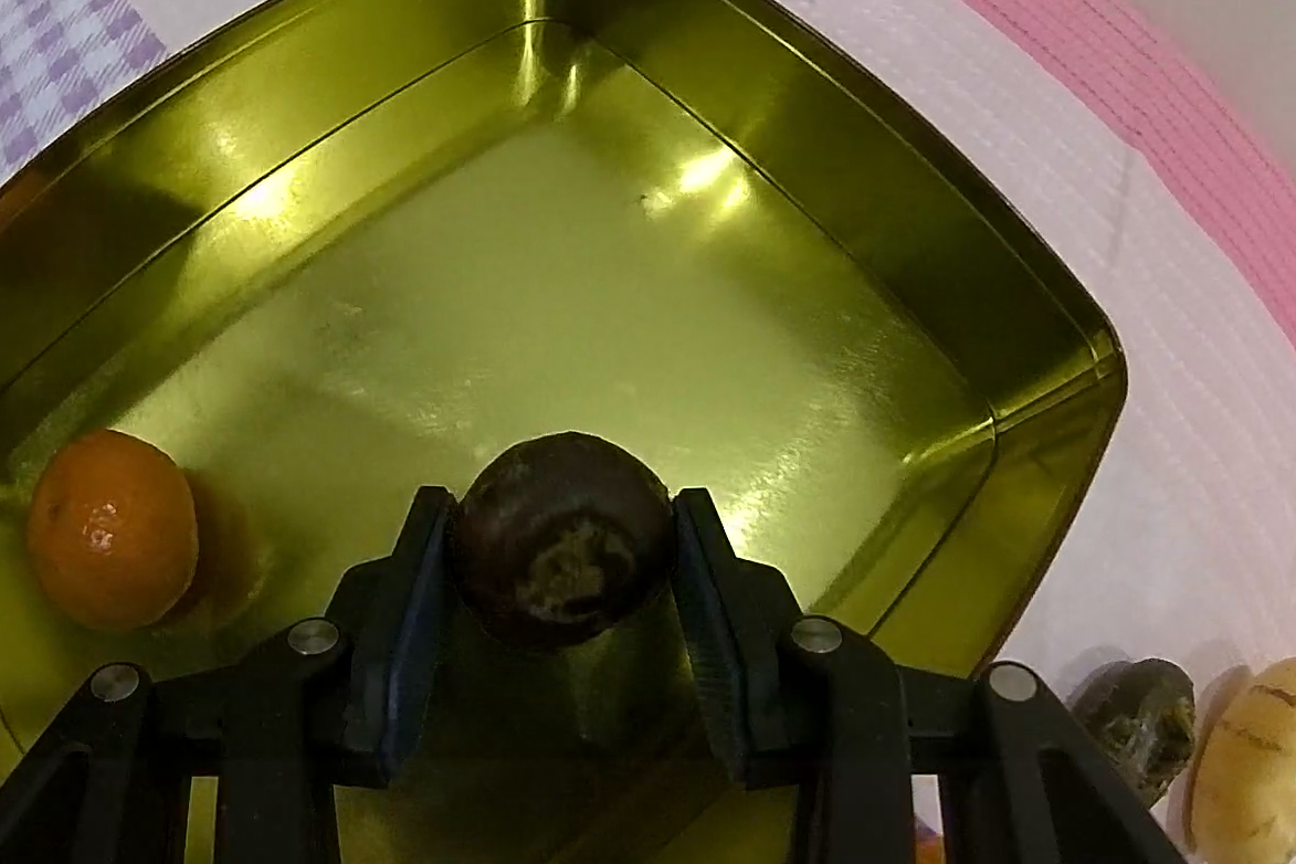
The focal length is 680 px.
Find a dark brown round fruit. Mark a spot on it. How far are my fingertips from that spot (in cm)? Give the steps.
Where the fingertips would meet: pixel (566, 523), depth ~ 12.9 cm
Dark brown round fruit: pixel (562, 551), depth ~ 10.3 cm
Ahead = object depth - fingertip depth = 10.3 - 12.9 = -2.6 cm
Right of the fingertips ~ -0.1 cm
Down from the fingertips ~ -0.3 cm
Distance = sqrt(ahead**2 + right**2 + down**2) = sqrt((-2.6)**2 + (-0.1)**2 + (-0.3)**2) = 2.6 cm
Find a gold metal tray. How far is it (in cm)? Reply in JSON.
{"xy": [787, 49], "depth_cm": 13.2}
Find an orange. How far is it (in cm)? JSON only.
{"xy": [113, 543], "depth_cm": 9.5}
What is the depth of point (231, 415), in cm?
13.6
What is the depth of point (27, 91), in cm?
17.4
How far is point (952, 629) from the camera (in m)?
0.093
